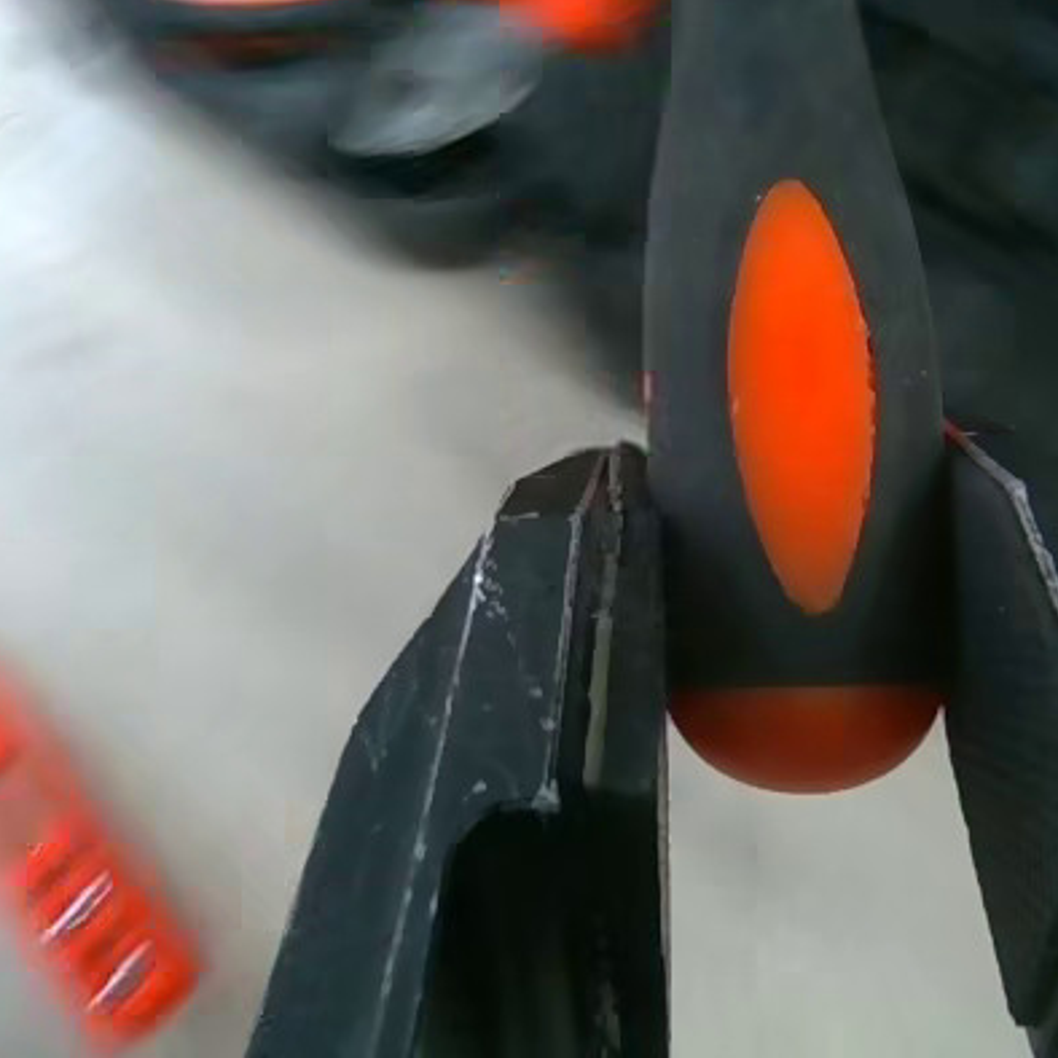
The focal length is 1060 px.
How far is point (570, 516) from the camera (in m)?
0.071
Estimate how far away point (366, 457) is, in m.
0.199
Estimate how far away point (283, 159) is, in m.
0.217
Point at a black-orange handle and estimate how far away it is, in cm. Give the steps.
Position in the image: (793, 385)
Endpoints: (649, 285), (923, 278)
Size in pixels = √((923 − 649)² + (285 − 278)²) = 274 px
True size ≈ 2.2 cm
Depth = focal length × true size / size in pixels = 1060 × 2.2 / 274 = 8.5 cm
